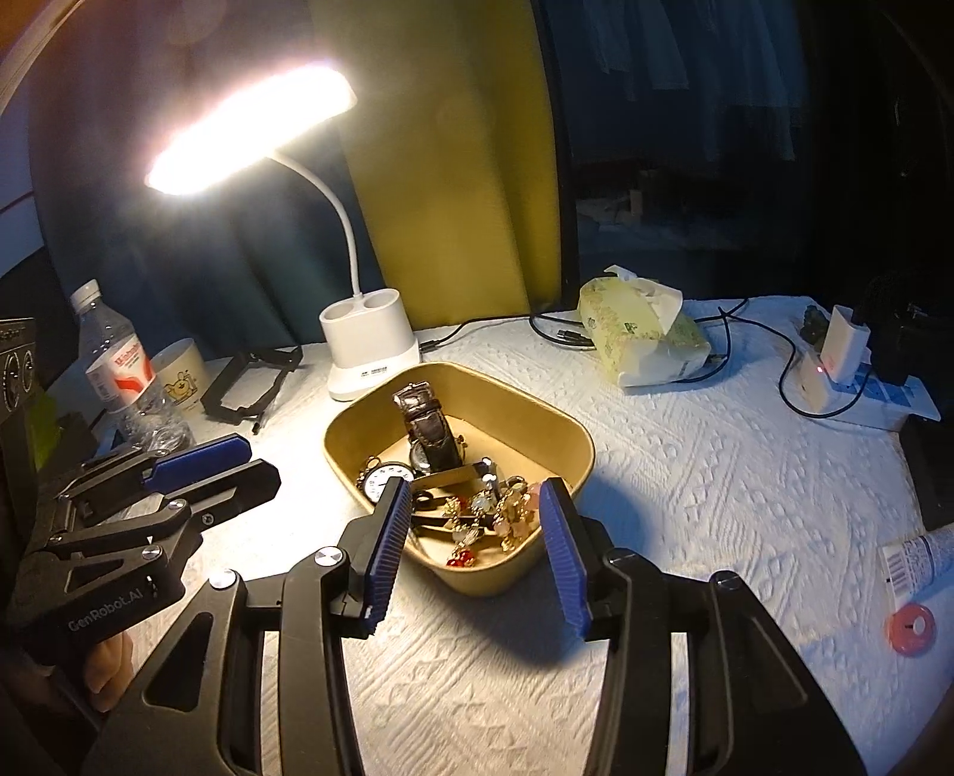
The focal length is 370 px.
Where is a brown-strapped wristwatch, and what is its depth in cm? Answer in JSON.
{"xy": [425, 424], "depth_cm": 20.9}
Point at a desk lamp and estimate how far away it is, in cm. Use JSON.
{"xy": [369, 335], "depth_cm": 36.1}
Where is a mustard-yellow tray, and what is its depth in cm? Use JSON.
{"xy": [531, 440], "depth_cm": 23.7}
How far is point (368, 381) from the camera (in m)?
0.35
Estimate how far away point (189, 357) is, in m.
0.36
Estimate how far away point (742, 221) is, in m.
0.34
